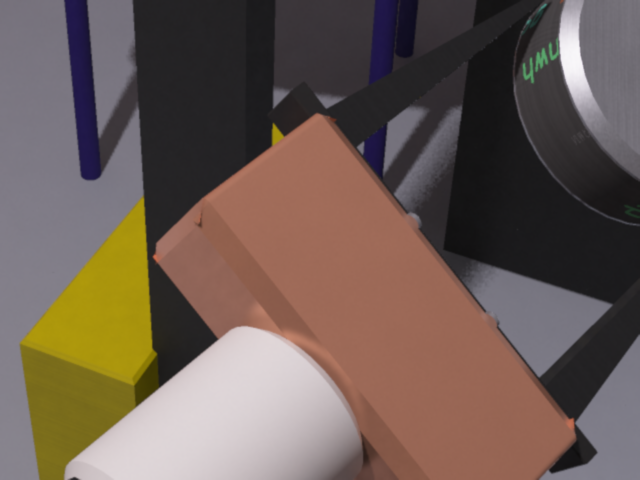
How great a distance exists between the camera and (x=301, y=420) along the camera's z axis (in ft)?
1.125

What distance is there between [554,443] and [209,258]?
0.339ft

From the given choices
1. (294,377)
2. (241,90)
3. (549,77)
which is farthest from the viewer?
(241,90)

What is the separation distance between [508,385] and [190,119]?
0.720 metres

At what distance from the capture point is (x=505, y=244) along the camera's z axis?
177.9 cm

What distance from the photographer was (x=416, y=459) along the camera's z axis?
0.357 m

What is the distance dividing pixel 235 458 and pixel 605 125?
0.160m

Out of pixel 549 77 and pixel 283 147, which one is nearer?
pixel 283 147

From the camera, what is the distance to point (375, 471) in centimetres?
36.5

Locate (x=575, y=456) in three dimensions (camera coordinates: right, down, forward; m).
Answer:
(0.071, 0.060, 0.392)

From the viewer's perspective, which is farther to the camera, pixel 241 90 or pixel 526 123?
pixel 241 90

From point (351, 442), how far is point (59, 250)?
1492 millimetres

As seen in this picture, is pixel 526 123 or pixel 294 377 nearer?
pixel 294 377

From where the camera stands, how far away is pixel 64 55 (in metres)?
2.120

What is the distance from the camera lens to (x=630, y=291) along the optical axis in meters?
0.428

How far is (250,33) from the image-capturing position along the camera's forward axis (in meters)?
1.001

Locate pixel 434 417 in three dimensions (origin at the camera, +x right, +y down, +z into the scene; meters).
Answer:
(0.029, 0.045, 0.362)

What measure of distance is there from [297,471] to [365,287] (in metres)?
0.053

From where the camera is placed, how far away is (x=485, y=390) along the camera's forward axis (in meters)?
0.371

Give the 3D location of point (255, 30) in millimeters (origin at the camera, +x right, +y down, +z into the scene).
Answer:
(-46, -149, 1009)

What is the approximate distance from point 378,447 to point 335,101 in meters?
1.723

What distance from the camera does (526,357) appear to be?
1.698 metres

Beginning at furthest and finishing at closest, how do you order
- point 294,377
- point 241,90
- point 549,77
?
1. point 241,90
2. point 549,77
3. point 294,377
